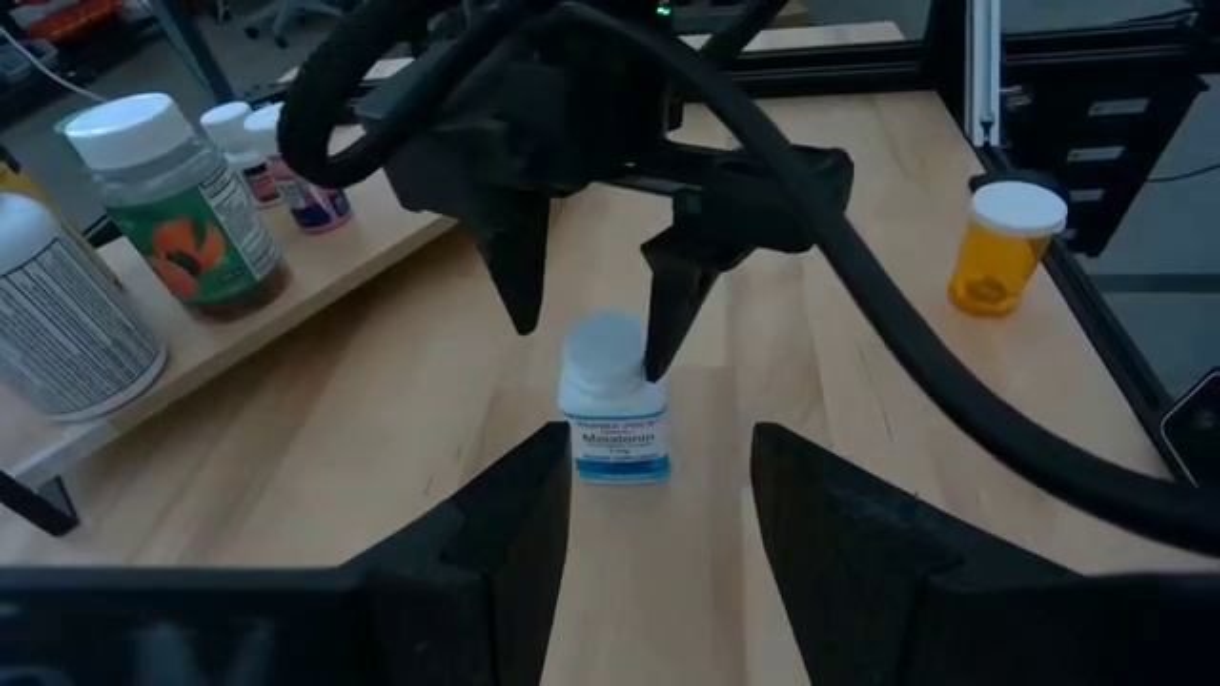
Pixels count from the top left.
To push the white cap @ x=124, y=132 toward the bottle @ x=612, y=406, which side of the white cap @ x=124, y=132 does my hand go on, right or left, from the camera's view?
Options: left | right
left
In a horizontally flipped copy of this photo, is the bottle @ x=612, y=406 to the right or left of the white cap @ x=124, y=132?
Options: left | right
left
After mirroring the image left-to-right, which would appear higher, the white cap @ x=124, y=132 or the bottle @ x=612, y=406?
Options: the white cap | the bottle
the white cap
